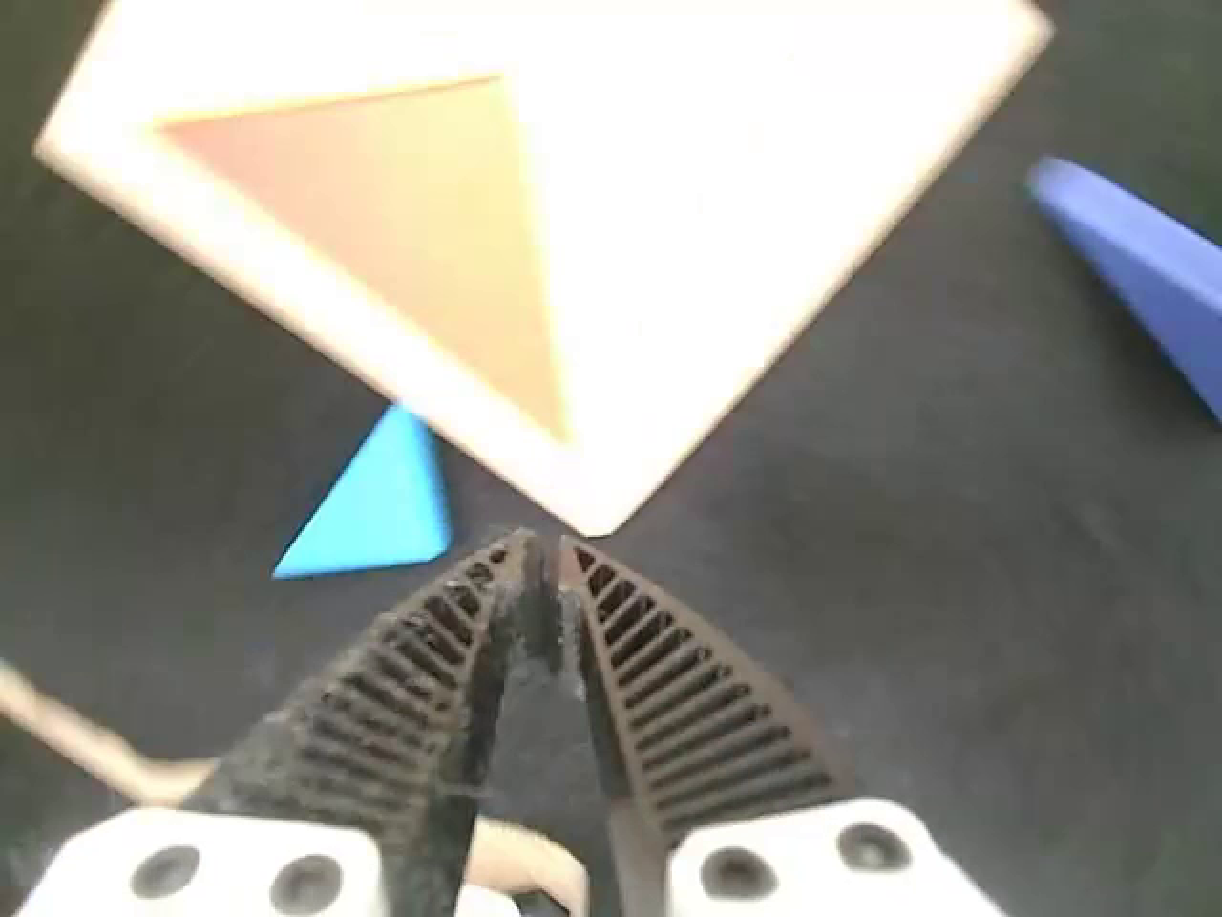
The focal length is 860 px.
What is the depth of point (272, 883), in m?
0.071
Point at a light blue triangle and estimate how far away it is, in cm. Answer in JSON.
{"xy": [373, 505], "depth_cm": 17.6}
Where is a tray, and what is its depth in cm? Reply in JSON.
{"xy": [764, 213], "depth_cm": 16.4}
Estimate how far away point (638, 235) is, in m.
0.164
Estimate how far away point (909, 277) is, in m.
0.170
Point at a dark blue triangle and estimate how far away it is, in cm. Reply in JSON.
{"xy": [1146, 237], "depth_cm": 15.8}
